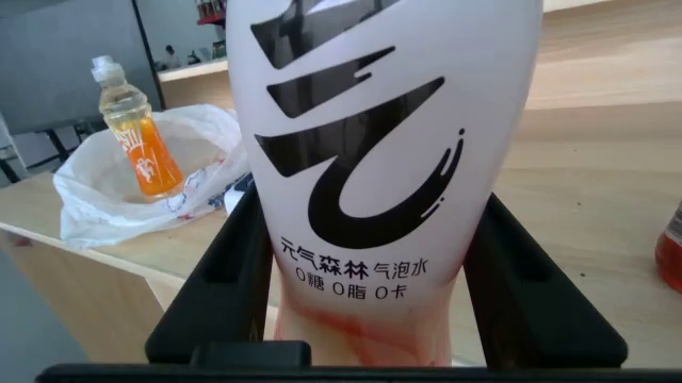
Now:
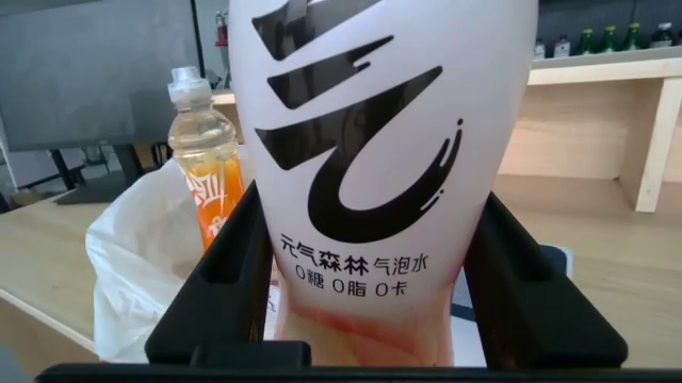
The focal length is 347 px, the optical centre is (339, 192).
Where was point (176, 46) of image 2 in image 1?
[124, 36]
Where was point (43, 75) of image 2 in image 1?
[27, 69]
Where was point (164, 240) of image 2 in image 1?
[114, 181]
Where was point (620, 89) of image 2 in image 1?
hidden
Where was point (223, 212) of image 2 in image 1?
[145, 155]
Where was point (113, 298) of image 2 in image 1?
[72, 211]
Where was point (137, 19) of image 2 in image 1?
[92, 16]
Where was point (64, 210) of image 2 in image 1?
hidden
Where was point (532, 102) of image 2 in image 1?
hidden
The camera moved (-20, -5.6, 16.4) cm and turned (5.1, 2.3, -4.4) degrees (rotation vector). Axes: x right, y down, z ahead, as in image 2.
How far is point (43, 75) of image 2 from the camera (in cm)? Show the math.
Match in image 1: (27, 69)
Lens distortion: small
With the camera's turn undone = (27, 69) rotated by (-5.1, -2.3, 4.4) degrees = (20, 75)
Shift in x = 20 - 43 = -23 px
Pixels from centre = 20 - 339 = -319 px
Depth = (focal length * move right - pixels from centre * move ahead) / shift = (347 * (-20) - (-319) * 16.4) / (-23) = (-6940 - (-5231.6)) / (-23) = -1708.4 / (-23) = 74.3 cm
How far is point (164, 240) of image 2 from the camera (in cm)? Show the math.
Match in image 1: (114, 181)
Lens distortion: small
With the camera's turn undone = (114, 181) rotated by (-5.1, -2.3, 4.4) degrees = (94, 194)
Shift in x = 94 - 164 = -70 px
Pixels from centre = 94 - 339 = -245 px
Depth = (focal length * move right - pixels from centre * move ahead) / shift = (347 * (-20) - (-245) * 16.4) / (-70) = (-6940 - (-4018)) / (-70) = -2922 / (-70) = 41.7 cm
